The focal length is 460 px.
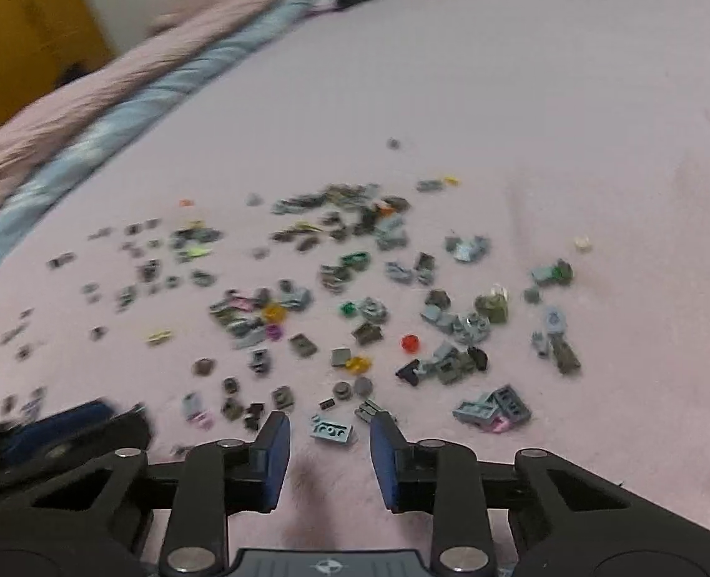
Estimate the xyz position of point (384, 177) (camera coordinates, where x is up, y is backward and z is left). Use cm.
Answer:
(7.7, -31.4, -2.1)

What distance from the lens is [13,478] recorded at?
10.6 centimetres

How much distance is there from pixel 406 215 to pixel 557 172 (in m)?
0.10

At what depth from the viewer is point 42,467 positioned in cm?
12.0

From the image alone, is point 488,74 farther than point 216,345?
Yes

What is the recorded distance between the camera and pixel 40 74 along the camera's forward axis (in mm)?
1825

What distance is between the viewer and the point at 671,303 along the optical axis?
17.0 cm

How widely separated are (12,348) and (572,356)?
0.41 meters

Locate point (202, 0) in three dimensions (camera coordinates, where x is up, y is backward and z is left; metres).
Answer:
(1.164, -1.530, 0.588)

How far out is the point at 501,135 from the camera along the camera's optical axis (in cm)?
31.5

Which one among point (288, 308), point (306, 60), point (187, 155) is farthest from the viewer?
point (306, 60)

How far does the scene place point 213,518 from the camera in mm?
63

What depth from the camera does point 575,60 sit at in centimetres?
40.4

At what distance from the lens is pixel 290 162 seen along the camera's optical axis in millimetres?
382

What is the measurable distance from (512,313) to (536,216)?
71 millimetres

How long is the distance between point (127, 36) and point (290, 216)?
2682mm

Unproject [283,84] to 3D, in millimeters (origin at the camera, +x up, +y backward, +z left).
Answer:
(296, -622, 99)

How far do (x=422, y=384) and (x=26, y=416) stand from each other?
0.844 feet

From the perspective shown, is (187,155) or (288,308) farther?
(187,155)

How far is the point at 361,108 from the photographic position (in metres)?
0.43

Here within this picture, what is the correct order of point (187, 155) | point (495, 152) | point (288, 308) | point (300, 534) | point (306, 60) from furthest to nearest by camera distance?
point (306, 60), point (187, 155), point (495, 152), point (288, 308), point (300, 534)

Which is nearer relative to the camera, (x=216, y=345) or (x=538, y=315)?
(x=538, y=315)

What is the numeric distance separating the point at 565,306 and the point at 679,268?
0.213 ft
